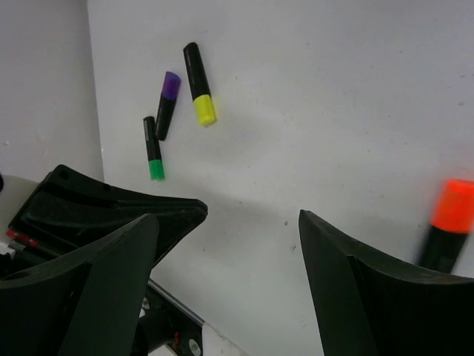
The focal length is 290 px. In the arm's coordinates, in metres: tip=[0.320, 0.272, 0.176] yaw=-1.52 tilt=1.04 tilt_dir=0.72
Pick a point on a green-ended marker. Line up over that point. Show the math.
Green-ended marker: at (157, 173)
Going straight down, the gripper lands at: (359, 185)
Gap right in the picture ≈ -0.325 m
Gap up in the picture ≈ -0.012 m, ignoring height (the point only appears above the landing spot because of the viewpoint)
Picture right, in the arm's axes = (cos(yaw), sin(yaw)) = (cos(-1.52), sin(-1.52)) = (0.051, -0.999)
Picture up, in the arm's axes = (-sin(yaw), cos(yaw)) = (0.999, 0.051)
Move = gap right × picture right + gap up × picture up = -0.325 × (0.051, -0.999) + (-0.012) × (0.999, 0.051) = (-0.029, 0.324) m
New position = tip + move = (0.320, 0.272) + (-0.029, 0.324) = (0.291, 0.596) m
Length of the move = √((-0.029)² + 0.324²) = 0.325 m
Lined up already (within 0.02 m)? 0.325 ≥ 0.02, so no
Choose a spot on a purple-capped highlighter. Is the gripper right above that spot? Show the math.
Purple-capped highlighter: at (172, 83)
Going straight down, the gripper lands at: (359, 185)
Gap right in the picture ≈ -0.259 m
Gap up in the picture ≈ 0.120 m
Picture right, in the arm's axes = (cos(yaw), sin(yaw)) = (cos(-1.52), sin(-1.52)) = (0.051, -0.999)
Picture up, in the arm's axes = (-sin(yaw), cos(yaw)) = (0.999, 0.051)
Move = gap right × picture right + gap up × picture up = -0.259 × (0.051, -0.999) + 0.120 × (0.999, 0.051) = (0.107, 0.265) m
New position = tip + move = (0.320, 0.272) + (0.107, 0.265) = (0.427, 0.537) m
Length of the move = √(0.107² + 0.265²) = 0.286 m
Lined up (within 0.02 m)? 0.286 ≥ 0.02, so no
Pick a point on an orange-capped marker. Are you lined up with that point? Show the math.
Orange-capped marker: at (452, 222)
Going straight down, the gripper lands at: (359, 185)
Gap right in the picture ≈ 0.068 m
Gap up in the picture ≈ -0.018 m
Picture right, in the arm's axes = (cos(yaw), sin(yaw)) = (cos(-1.52), sin(-1.52)) = (0.051, -0.999)
Picture up, in the arm's axes = (-sin(yaw), cos(yaw)) = (0.999, 0.051)
Move = gap right × picture right + gap up × picture up = 0.068 × (0.051, -0.999) + (-0.018) × (0.999, 0.051) = (-0.015, -0.069) m
New position = tip + move = (0.320, 0.272) + (-0.015, -0.069) = (0.305, 0.203) m
Length of the move = √((-0.015)² + (-0.069)²) = 0.071 m
Lined up (within 0.02 m)? 0.071 ≥ 0.02, so no
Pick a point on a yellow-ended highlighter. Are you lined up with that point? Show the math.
Yellow-ended highlighter: at (196, 74)
Going straight down, the gripper lands at: (359, 185)
Gap right in the picture ≈ -0.201 m
Gap up in the picture ≈ 0.122 m
Picture right, in the arm's axes = (cos(yaw), sin(yaw)) = (cos(-1.52), sin(-1.52)) = (0.051, -0.999)
Picture up, in the arm's axes = (-sin(yaw), cos(yaw)) = (0.999, 0.051)
Move = gap right × picture right + gap up × picture up = -0.201 × (0.051, -0.999) + 0.122 × (0.999, 0.051) = (0.112, 0.207) m
New position = tip + move = (0.320, 0.272) + (0.112, 0.207) = (0.432, 0.479) m
Length of the move = √(0.112² + 0.207²) = 0.235 m
Lined up (within 0.02 m)? 0.235 ≥ 0.02, so no
